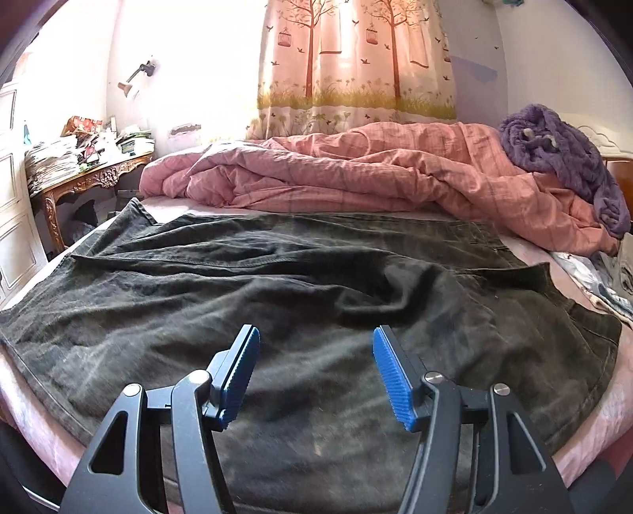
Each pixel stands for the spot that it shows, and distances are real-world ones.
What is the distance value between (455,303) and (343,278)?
12.3 cm

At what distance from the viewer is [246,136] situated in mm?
1190

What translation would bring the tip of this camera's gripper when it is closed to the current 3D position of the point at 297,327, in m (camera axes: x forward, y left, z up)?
(0.088, 0.018, -0.020)

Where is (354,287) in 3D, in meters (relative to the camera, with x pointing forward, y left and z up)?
(0.256, -0.041, -0.022)

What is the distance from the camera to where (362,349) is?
194 mm

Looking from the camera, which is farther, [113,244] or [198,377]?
[113,244]

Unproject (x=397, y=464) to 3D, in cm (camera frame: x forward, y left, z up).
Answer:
(10.4, -4.9, -12.0)

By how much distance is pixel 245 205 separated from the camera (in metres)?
0.58

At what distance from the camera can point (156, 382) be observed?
0.460 ft

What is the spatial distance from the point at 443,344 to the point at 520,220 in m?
0.41

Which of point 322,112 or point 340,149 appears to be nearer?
point 340,149

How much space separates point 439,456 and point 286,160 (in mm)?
575

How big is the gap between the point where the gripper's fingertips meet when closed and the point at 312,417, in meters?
0.07

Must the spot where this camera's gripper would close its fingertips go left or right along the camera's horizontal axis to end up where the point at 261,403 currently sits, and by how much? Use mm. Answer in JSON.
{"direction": "left", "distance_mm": 39}

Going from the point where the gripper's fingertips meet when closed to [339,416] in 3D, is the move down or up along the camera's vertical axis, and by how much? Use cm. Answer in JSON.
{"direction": "down", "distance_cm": 6.6}

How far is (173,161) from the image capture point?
0.67 m

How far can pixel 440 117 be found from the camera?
1.08 m

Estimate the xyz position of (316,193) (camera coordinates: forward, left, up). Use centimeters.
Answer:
(52.5, -0.1, 16.4)

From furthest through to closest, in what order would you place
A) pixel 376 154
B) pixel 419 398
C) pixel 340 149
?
pixel 340 149
pixel 376 154
pixel 419 398

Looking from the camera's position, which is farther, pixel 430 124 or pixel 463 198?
pixel 430 124

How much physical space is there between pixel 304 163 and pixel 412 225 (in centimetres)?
27.5

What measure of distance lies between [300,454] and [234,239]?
1.044 ft

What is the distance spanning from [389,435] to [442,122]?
1.52 meters

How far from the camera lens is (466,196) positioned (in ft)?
1.44

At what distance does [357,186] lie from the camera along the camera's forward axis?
511mm

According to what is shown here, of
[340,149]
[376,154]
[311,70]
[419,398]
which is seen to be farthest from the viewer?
[311,70]

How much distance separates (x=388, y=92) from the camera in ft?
3.42
